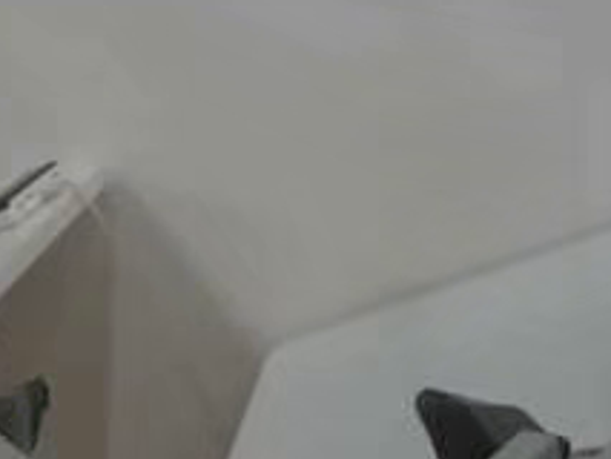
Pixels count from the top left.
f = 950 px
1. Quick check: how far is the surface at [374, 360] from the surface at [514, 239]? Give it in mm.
About 146mm
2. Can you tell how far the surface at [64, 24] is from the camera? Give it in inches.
About 30.7in
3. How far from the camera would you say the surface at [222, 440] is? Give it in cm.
About 87.4cm
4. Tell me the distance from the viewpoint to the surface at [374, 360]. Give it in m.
About 0.718m
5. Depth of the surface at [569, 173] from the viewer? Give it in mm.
About 731mm
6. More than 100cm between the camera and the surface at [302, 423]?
No
